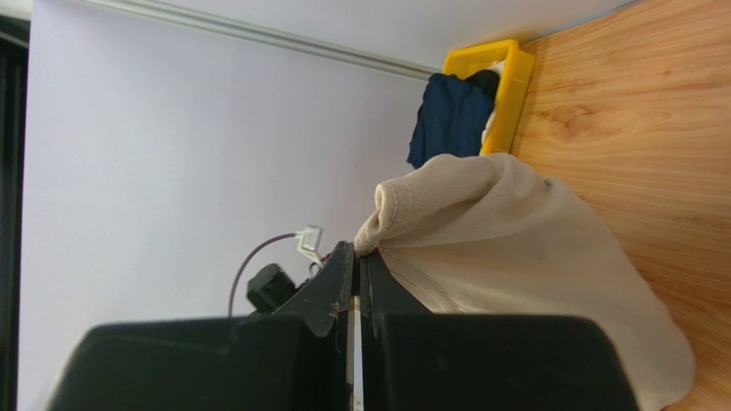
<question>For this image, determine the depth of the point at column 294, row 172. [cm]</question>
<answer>Looks like 96 centimeters.</answer>
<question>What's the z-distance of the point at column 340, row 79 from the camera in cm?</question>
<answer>Depth: 95 centimeters.</answer>
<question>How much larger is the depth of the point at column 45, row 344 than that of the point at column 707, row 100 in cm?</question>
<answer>47 centimeters more distance.</answer>
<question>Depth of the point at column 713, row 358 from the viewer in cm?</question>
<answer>Roughly 36 centimeters.</answer>
